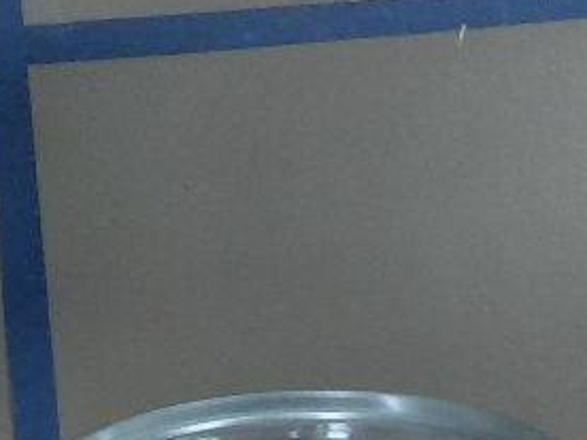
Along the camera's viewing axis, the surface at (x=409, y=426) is twenty centimetres out.
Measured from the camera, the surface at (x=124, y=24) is twenty-three centimetres away.
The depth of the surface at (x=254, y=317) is twenty-two centimetres.
